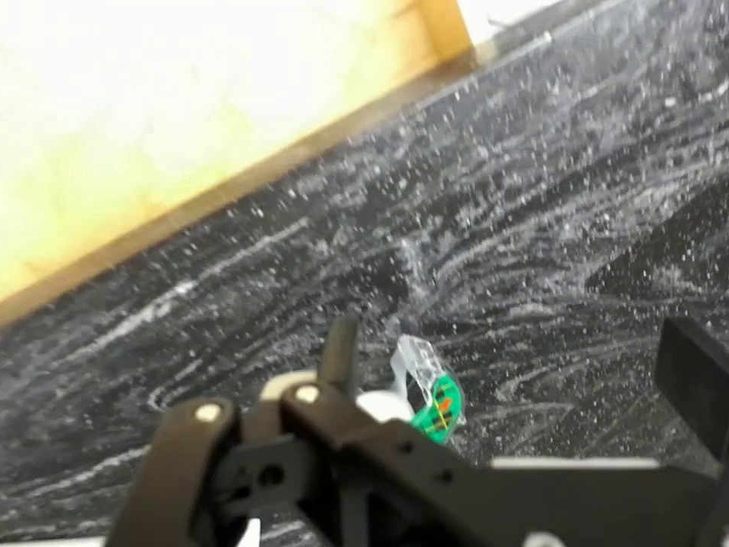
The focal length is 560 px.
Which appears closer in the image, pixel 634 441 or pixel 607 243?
pixel 607 243

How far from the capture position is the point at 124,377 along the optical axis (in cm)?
28.4

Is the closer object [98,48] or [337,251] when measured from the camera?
[337,251]

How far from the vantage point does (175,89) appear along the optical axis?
36.6cm

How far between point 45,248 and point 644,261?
0.393 metres

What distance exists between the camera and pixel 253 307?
281mm

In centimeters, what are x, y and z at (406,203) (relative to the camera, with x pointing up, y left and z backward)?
(3.4, -2.1, -27.1)

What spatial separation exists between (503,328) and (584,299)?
52 millimetres

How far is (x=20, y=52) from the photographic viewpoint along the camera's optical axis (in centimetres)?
34.1

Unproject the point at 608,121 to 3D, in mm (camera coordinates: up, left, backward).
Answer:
(76, -122, -272)

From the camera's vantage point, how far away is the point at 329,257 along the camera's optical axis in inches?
10.88

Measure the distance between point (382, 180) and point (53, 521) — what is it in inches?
10.12

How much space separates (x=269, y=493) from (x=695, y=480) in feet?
0.261

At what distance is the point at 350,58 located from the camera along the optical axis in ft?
1.238

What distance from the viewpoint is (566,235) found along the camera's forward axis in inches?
11.79

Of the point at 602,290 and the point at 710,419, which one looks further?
the point at 602,290

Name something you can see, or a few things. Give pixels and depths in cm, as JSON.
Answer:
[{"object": "countertop", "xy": [556, 227], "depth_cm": 29.6}, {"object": "tape", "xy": [443, 403], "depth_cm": 32.8}]

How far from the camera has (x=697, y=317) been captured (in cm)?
35.0
